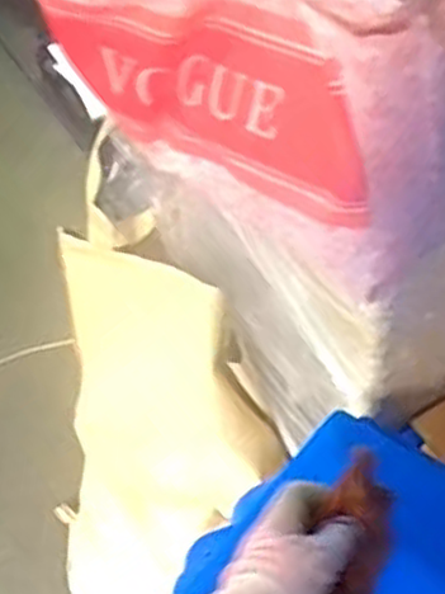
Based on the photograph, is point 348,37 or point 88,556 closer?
point 348,37

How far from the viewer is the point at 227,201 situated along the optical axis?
65.0 cm

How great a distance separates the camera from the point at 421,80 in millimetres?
508

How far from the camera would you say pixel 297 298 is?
91.1 cm

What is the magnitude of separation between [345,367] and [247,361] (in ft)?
0.714

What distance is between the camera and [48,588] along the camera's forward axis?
5.062 ft

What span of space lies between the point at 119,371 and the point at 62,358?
0.509 metres

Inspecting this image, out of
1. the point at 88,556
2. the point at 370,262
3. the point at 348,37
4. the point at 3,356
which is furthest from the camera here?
the point at 3,356

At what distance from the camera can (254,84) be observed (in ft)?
1.876

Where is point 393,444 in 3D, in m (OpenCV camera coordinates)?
(0.166, 0.144, 0.851)

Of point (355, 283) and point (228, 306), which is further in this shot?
point (228, 306)

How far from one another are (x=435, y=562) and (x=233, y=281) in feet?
1.513

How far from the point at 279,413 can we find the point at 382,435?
1.010ft

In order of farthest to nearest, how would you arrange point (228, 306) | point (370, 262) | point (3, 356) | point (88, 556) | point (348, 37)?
point (3, 356) > point (88, 556) > point (228, 306) > point (370, 262) > point (348, 37)

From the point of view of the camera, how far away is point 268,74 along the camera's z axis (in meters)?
0.585

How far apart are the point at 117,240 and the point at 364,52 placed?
808 mm

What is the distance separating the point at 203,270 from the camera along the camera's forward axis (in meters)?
1.210

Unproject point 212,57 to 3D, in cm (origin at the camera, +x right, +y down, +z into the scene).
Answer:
(-0.6, -15.8, 60.3)

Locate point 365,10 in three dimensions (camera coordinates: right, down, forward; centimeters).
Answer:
(8.0, -15.8, 50.0)

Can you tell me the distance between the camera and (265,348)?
1101 mm

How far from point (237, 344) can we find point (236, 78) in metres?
0.546

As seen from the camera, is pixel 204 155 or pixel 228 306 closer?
pixel 204 155

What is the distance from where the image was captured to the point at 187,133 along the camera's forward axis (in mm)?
621
